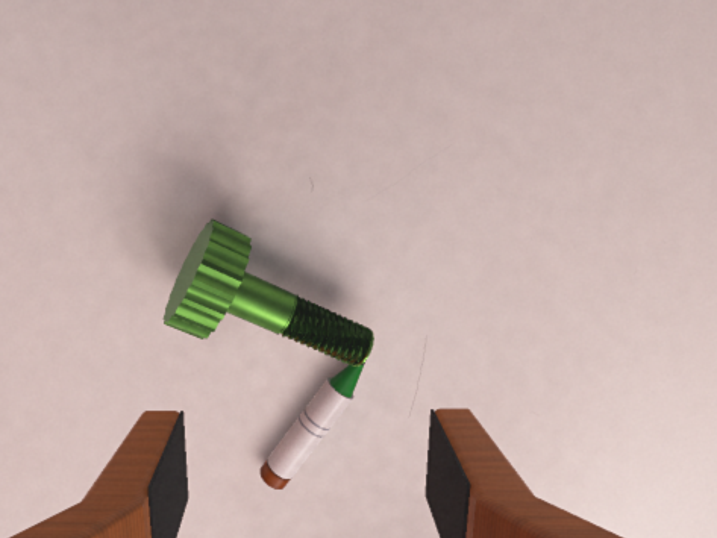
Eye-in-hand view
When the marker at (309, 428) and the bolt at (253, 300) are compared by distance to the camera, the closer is the bolt.
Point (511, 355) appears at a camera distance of 31.5 cm.
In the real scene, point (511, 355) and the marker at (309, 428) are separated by 12.0 cm, point to point.
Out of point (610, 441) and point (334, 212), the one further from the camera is point (610, 441).
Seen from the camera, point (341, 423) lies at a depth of 30.2 cm.
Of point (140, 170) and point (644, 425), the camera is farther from point (644, 425).
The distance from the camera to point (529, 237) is 29.0 cm.
